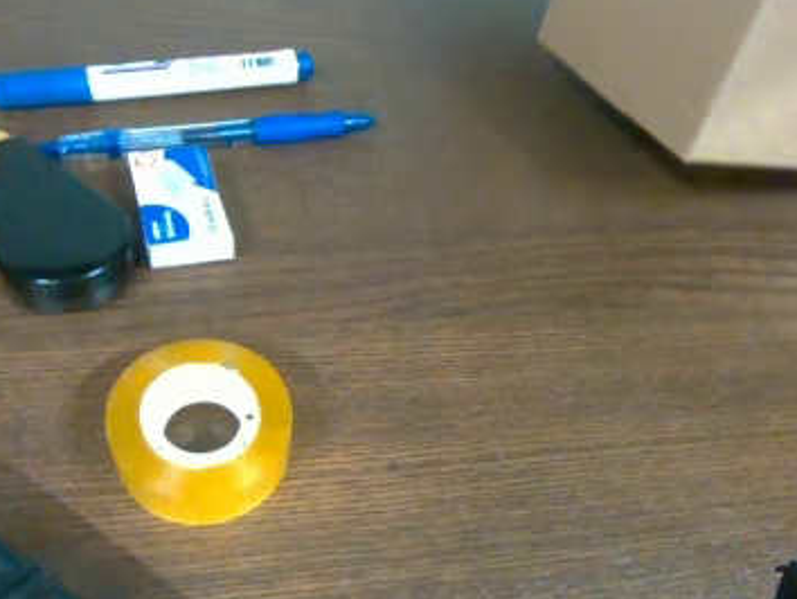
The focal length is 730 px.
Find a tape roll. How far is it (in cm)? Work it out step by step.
Location: (201, 487)
Edges: (106, 432), (289, 432)
Apparent size = 289 - 106 = 183 px
Actual size ≈ 5.2 cm
Depth = focal length · actual size / apparent size = 730 · 5.2 / 183 = 20.7 cm
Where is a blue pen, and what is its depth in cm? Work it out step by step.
Location: (280, 129)
Edges: (39, 148), (373, 122)
Apparent size = √((373 - 39)² + (148 - 122)²) = 335 px
Actual size ≈ 14.0 cm
Depth = focal length · actual size / apparent size = 730 · 14.0 / 335 = 30.5 cm
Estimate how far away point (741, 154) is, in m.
0.302
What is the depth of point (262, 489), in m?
0.219
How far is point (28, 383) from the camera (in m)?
0.236
